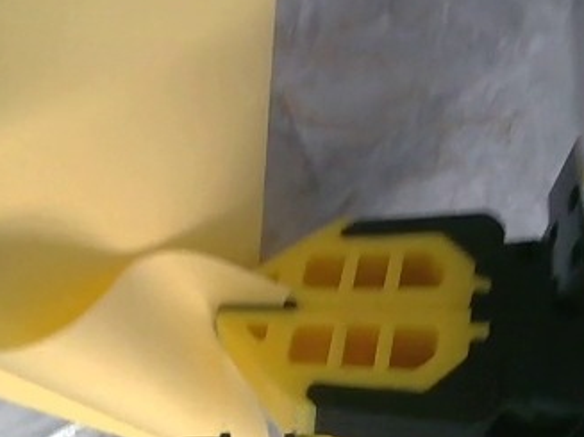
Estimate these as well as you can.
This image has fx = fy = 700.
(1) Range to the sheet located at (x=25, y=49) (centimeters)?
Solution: Roughly 11.9 centimeters
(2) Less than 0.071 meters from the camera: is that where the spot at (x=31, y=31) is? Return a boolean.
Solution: False
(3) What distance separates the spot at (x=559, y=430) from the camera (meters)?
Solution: Roughly 0.143 meters
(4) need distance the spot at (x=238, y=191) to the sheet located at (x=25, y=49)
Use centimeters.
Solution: Roughly 6.8 centimeters
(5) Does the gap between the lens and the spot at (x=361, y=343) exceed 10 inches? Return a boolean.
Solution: False
